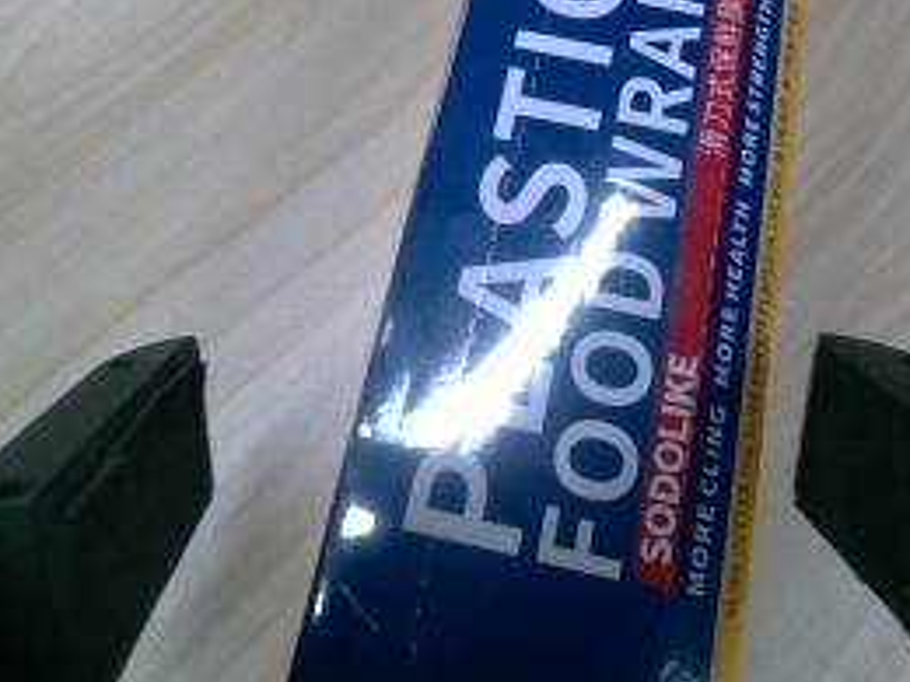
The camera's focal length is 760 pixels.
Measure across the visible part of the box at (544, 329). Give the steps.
Real size: about 4.5 cm
Endpoints: (386, 314), (766, 351)
Size in the image = sqrt((766 - 386)^2 + (351 - 314)^2) = 382 px
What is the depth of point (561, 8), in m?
0.099
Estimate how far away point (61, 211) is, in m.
0.145
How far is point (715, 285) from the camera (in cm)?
9.0
